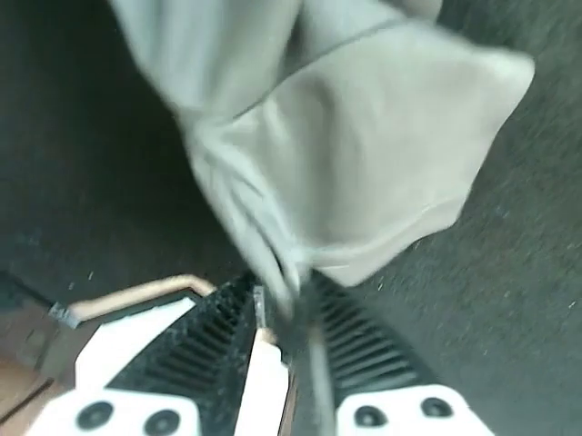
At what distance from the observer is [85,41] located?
157mm

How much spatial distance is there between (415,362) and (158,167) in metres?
0.13

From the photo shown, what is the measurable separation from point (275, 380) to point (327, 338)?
122 millimetres

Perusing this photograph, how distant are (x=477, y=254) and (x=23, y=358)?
0.743ft

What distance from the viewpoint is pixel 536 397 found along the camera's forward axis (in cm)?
22.3

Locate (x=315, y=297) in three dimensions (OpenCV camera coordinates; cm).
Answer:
(0.3, 2.3, 11.9)

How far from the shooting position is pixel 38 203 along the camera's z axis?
17.7cm

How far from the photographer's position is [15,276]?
18.8cm

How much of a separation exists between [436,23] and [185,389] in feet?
0.50

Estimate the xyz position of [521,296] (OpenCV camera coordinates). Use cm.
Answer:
(10.6, 3.8, 20.1)

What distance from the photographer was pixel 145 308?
0.20m

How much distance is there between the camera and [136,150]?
17.1cm

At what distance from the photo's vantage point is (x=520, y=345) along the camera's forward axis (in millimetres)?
211

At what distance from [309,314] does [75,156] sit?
12.5 cm

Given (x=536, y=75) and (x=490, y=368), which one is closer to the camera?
(x=536, y=75)

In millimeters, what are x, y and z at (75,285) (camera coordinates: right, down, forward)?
(-106, 31, 191)

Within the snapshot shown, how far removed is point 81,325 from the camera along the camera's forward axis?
0.20m

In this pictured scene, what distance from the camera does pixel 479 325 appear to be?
0.675ft

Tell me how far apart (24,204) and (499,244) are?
0.21 metres
